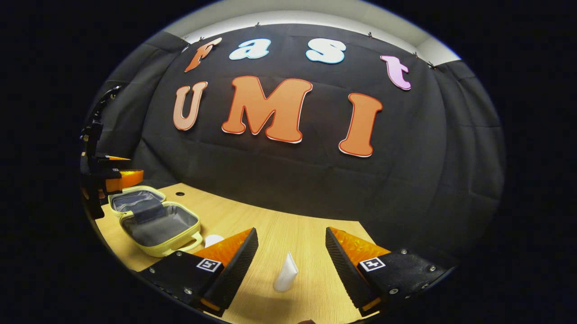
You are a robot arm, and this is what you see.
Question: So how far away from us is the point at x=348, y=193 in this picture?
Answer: The depth is 24 in.

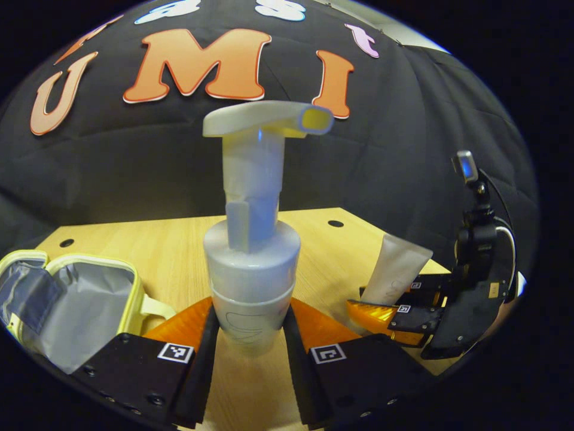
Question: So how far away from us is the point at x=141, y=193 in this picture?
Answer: The depth is 17 in.

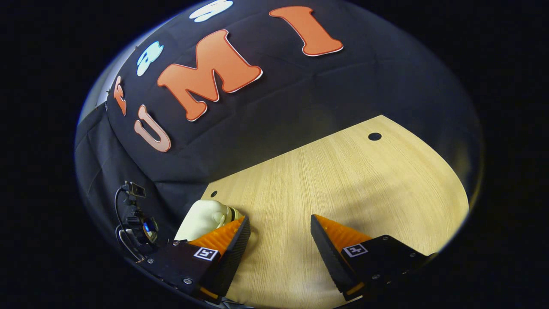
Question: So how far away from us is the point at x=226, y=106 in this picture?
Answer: The depth is 18 in.

